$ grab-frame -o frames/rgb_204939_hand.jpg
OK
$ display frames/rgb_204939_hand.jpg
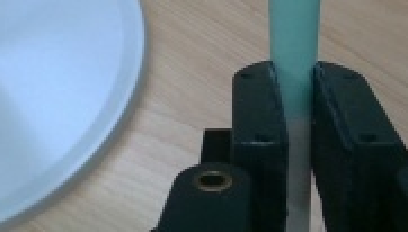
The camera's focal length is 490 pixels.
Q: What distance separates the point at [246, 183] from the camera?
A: about 7.0 centimeters
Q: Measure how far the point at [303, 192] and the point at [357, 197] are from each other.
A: about 4.2 centimeters
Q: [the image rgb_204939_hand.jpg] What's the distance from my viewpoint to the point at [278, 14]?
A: about 9.0 centimeters
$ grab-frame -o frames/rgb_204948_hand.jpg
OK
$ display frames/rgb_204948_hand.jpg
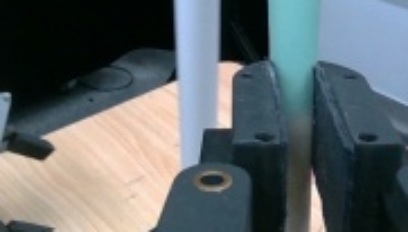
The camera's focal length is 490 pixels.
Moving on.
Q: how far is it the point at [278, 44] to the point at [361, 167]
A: about 3.1 centimeters
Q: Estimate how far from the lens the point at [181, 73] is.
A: about 22.3 centimeters
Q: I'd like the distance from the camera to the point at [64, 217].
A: about 52.6 centimeters
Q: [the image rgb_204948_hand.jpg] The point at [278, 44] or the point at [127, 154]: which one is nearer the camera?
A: the point at [278, 44]
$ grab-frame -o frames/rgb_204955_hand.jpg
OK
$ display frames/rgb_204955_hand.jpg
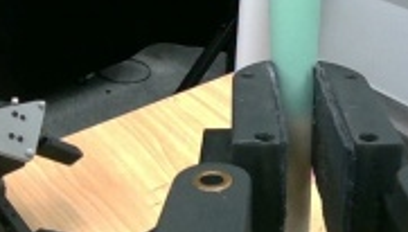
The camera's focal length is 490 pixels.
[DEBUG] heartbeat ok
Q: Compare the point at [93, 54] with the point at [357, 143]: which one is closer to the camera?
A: the point at [357, 143]
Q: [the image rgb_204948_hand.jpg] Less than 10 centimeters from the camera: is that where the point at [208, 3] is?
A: no
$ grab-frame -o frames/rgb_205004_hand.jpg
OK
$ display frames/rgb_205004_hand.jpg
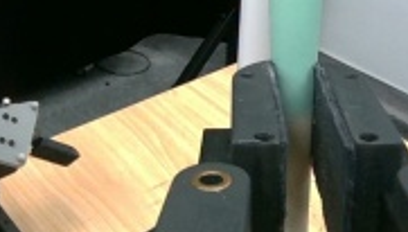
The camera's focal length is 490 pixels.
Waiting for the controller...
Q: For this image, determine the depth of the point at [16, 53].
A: about 162.6 centimeters
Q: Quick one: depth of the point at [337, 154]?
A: about 8.1 centimeters
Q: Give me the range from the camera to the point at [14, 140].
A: about 37.9 centimeters
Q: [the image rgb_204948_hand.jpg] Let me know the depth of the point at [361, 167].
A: about 7.5 centimeters
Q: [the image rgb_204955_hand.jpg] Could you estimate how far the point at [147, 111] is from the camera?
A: about 69.0 centimeters
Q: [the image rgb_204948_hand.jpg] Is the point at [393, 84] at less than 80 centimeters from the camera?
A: no
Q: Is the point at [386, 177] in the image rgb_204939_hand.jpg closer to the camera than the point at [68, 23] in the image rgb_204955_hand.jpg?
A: yes
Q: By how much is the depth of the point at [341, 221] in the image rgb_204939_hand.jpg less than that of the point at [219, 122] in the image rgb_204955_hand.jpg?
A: 59.1 centimeters
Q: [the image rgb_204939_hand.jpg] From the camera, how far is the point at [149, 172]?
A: about 25.8 centimeters
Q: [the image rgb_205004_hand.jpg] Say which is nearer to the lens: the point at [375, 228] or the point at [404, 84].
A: the point at [375, 228]
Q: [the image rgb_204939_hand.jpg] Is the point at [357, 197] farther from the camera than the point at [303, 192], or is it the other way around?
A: the point at [303, 192]
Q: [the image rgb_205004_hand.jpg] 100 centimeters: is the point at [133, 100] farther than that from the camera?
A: yes
